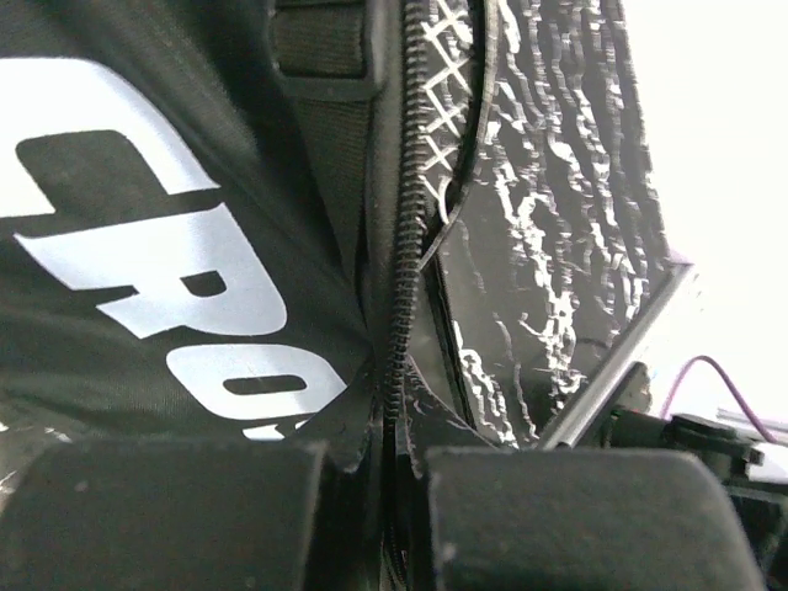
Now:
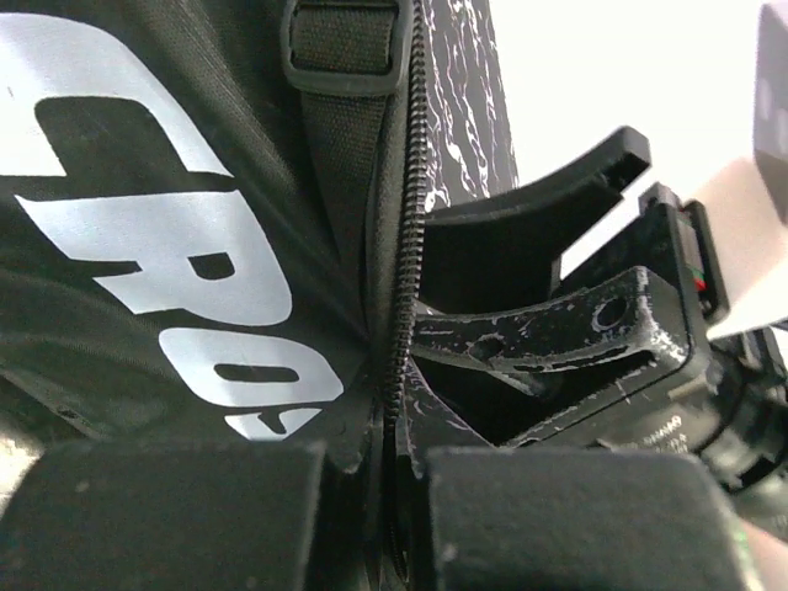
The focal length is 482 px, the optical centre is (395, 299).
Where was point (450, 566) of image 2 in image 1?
on the gripper
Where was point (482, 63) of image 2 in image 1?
[604, 47]
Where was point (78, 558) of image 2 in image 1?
on the gripper
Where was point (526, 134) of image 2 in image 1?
[666, 121]
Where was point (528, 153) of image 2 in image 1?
[669, 142]
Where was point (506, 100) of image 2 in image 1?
[637, 85]
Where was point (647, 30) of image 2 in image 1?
out of view
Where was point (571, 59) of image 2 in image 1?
[728, 27]
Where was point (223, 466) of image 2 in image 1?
on the gripper
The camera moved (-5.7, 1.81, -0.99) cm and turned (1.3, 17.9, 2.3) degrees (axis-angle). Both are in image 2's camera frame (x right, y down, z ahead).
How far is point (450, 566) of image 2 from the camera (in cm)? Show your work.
Match in image 1: it moves with the camera, so can't triangulate
Depth: about 3.0 cm
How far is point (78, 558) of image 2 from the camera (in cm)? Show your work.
Match in image 1: it moves with the camera, so can't triangulate
Depth: about 2.9 cm
